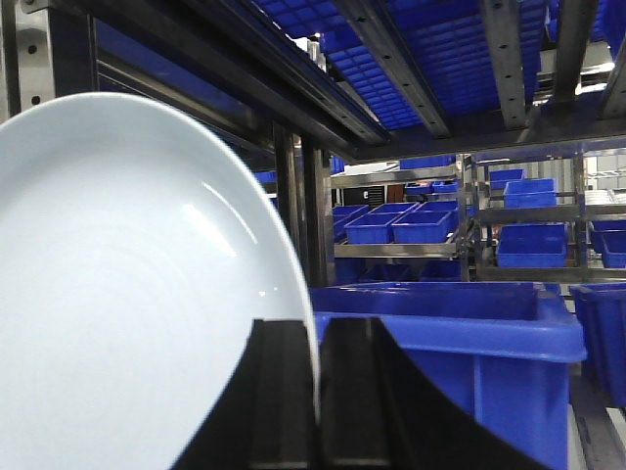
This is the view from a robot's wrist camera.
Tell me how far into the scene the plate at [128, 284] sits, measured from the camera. 16.8 centimetres.
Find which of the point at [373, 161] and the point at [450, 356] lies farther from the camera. The point at [373, 161].
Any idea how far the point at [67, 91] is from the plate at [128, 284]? 37.0 centimetres.
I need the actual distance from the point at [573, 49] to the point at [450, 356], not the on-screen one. 68.7 centimetres.
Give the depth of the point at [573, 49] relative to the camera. 75.0 centimetres.
